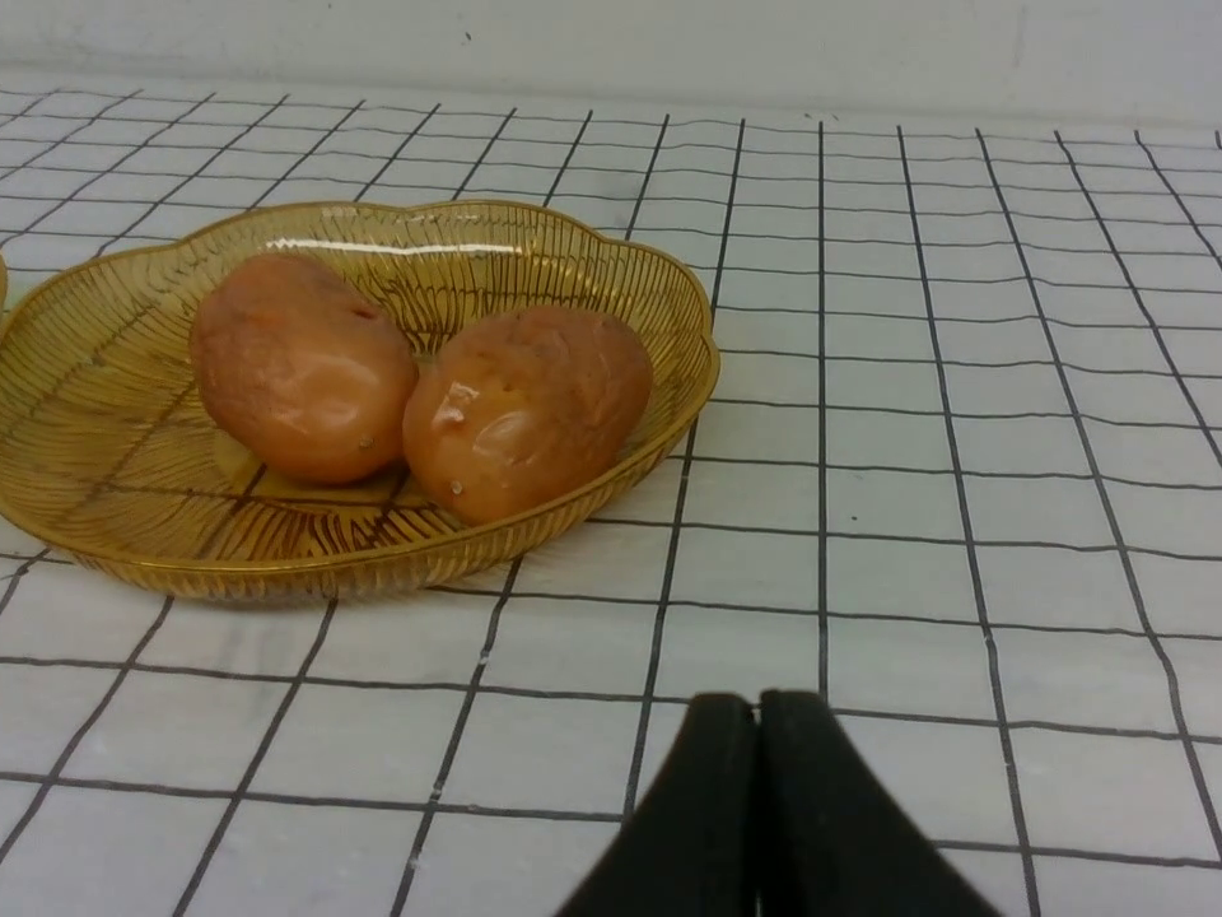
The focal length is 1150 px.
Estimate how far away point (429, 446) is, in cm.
34.0
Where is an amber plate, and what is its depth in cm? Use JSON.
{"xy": [71, 381], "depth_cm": 41.8}
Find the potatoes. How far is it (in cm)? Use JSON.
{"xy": [302, 366], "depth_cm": 36.0}
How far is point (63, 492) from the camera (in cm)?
37.5
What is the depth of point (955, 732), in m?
0.310
